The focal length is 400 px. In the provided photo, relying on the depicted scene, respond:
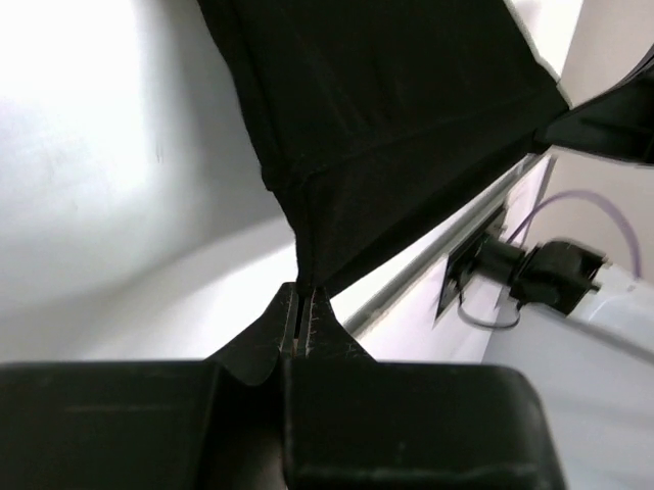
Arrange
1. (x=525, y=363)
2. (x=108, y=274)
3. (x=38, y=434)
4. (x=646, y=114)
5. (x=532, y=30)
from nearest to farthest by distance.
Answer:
(x=38, y=434), (x=108, y=274), (x=646, y=114), (x=532, y=30), (x=525, y=363)

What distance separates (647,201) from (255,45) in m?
0.77

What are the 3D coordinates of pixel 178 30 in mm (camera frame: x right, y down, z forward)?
(-54, -83, 151)

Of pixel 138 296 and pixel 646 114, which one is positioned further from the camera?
pixel 646 114

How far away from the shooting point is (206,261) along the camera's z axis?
20.7 cm

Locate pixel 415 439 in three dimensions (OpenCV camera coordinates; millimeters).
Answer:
(7, 14, 30)

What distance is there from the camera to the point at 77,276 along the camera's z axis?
0.16 metres

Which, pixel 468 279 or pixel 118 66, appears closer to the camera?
pixel 118 66

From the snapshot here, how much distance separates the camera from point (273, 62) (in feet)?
0.54

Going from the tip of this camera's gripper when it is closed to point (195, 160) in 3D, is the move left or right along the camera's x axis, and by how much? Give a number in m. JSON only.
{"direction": "left", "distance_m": 0.050}

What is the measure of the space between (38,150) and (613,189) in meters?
0.83

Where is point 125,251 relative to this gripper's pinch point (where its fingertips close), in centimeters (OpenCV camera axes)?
(-7.7, -1.6, 2.0)

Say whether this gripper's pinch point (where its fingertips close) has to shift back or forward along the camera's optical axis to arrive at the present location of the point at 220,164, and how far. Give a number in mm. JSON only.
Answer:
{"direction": "forward", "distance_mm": 40}

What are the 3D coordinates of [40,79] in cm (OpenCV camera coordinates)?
(-8.8, -5.4, 12.5)

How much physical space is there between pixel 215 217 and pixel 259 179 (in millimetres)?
32

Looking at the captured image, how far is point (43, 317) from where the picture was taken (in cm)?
15.4

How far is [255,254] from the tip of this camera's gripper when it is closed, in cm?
9.0

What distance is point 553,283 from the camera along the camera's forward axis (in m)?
0.49

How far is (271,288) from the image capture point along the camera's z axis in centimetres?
25.7

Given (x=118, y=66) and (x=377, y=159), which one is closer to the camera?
(x=118, y=66)

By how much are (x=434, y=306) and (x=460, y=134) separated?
1.086 feet

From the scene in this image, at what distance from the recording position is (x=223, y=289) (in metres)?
0.22

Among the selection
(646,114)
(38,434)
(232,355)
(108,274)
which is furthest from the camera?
(646,114)

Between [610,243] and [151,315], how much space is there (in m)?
0.82

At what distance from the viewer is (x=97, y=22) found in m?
0.13

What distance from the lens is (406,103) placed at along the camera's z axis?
0.22 m

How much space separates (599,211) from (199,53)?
0.79 metres
